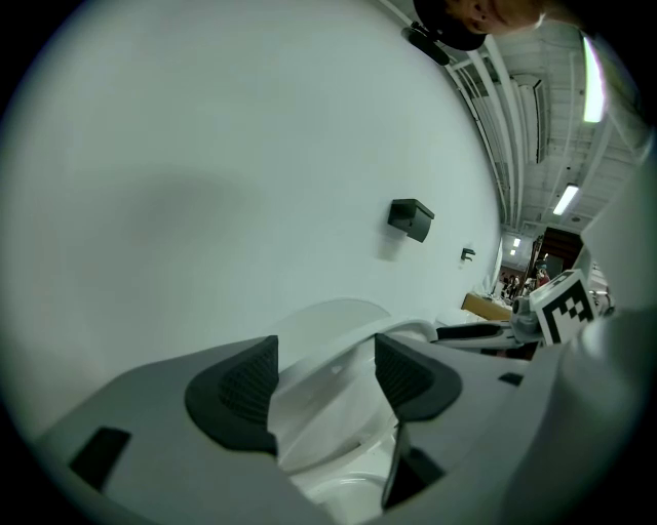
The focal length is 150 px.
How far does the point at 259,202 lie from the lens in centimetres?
34.8

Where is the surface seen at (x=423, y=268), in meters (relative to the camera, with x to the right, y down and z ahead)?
(0.547, 0.043, 0.792)

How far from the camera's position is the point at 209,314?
0.346 m

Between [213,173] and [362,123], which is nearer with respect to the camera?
[213,173]

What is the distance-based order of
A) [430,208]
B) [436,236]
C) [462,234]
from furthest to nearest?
[462,234] > [436,236] > [430,208]

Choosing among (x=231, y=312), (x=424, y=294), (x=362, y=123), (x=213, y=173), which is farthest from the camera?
(x=424, y=294)

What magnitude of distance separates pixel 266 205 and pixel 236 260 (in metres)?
0.158

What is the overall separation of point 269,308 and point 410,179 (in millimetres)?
737

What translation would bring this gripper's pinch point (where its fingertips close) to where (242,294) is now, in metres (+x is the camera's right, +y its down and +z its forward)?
(-0.233, 0.039, 0.270)

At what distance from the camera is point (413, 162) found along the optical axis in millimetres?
568

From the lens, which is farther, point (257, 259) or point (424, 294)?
point (424, 294)

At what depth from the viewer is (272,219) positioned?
0.374 meters

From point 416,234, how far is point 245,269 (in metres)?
0.577

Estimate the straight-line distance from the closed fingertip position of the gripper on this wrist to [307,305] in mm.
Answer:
390

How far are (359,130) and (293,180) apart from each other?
302 mm

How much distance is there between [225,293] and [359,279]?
44.0cm

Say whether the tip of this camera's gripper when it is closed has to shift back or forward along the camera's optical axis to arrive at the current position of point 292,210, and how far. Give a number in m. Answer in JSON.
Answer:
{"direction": "forward", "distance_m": 0.282}

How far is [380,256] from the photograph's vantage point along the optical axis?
1.938 feet

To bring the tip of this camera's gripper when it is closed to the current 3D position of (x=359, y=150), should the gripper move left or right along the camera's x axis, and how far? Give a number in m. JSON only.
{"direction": "right", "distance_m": 0.100}

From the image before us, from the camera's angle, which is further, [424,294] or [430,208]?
[424,294]

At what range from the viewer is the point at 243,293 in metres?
0.381

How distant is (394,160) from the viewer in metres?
0.515

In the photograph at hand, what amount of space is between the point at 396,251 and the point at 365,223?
0.225 metres

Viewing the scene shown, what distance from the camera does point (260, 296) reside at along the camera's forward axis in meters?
0.404

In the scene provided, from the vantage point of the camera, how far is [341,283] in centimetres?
52.8

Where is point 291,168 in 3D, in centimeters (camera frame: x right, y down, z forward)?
(-9.3, -23.9, 36.1)

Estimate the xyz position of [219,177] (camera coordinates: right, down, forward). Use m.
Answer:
(-0.249, -0.192, 0.289)
